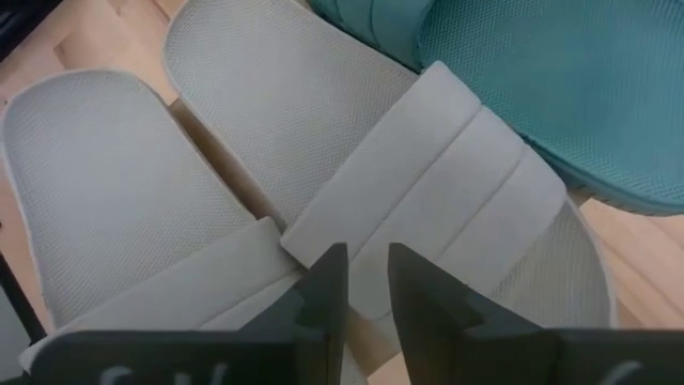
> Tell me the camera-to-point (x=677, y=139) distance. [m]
0.135
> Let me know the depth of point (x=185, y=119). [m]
0.184
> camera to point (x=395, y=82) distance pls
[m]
0.162
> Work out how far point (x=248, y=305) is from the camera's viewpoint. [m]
0.128
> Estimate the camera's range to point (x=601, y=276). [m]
0.136
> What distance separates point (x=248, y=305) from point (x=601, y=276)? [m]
0.139
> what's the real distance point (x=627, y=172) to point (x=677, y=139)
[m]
0.022
